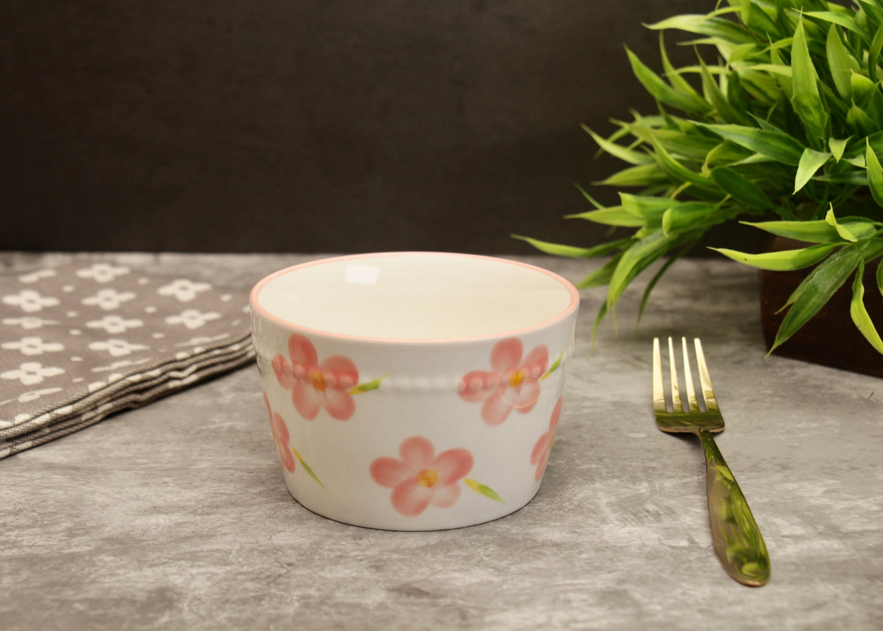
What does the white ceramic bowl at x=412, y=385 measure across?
The white ceramic bowl at x=412, y=385 has a width of 105mm.
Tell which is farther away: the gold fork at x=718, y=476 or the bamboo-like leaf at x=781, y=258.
In terms of distance to the camera, between the gold fork at x=718, y=476 and the bamboo-like leaf at x=781, y=258 the larger belongs to the bamboo-like leaf.
